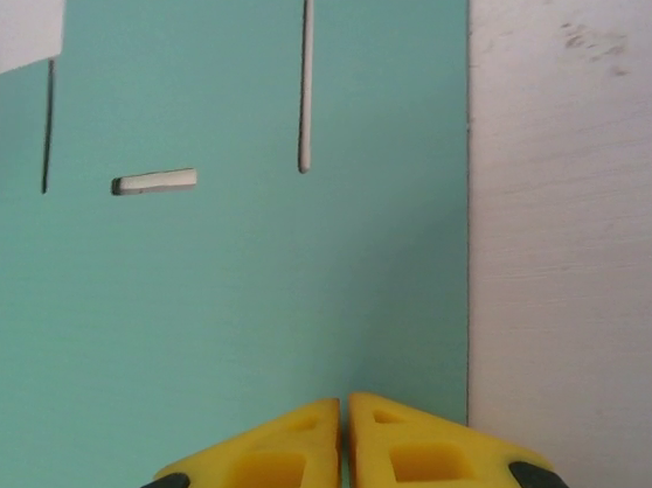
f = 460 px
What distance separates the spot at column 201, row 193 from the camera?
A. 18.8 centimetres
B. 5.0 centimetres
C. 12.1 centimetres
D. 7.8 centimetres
C
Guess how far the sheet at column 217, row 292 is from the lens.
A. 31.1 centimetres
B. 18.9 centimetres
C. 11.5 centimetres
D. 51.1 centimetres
C
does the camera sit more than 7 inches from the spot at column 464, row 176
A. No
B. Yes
A
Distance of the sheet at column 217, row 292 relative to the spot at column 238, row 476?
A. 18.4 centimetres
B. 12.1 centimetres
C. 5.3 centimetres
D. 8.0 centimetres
C
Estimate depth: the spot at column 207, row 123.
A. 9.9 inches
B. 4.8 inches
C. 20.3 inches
B
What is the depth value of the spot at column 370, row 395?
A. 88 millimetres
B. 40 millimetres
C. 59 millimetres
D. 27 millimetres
A
